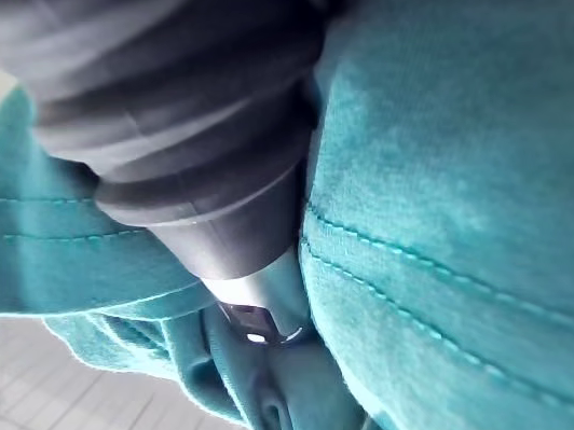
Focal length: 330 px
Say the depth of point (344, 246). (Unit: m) approximately 0.070 m
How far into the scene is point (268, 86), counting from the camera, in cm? approximately 6.6 cm
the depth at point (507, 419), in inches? approximately 2.2 in
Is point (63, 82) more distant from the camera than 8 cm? no
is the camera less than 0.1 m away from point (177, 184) yes
